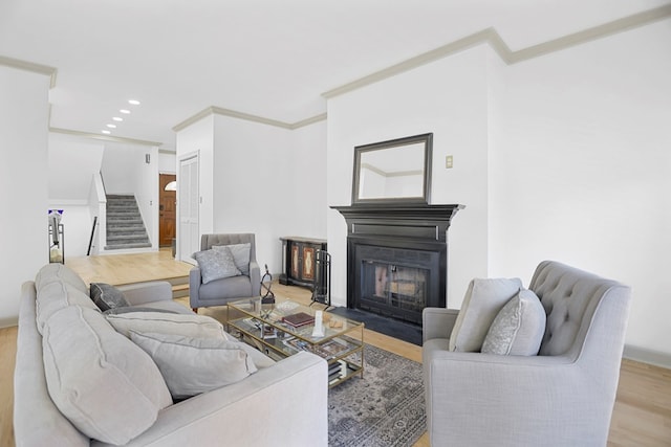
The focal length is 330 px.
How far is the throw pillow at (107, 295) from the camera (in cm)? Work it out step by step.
Opposite edges: (90, 297), (125, 297)
Actual size ≈ 20.7 cm
Apparent size = 125 - 90 = 35 px
Depth = focal length * actual size / apparent size = 330 * 20.7 / 35 = 195.2 cm
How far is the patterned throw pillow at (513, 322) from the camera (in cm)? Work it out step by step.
Opposite edges: (522, 288), (522, 356)
Actual size ≈ 29.1 cm
Apparent size = 356 - 288 = 68 px
Depth = focal length * actual size / apparent size = 330 * 29.1 / 68 = 141.2 cm
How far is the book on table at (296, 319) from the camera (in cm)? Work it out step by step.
Opposite edges: (284, 323), (313, 316)
Actual size ≈ 22.7 cm
Apparent size = sqrt((313 - 284)^2 + (323 - 316)^2) = 30 px
Depth = focal length * actual size / apparent size = 330 * 22.7 / 30 = 249.7 cm
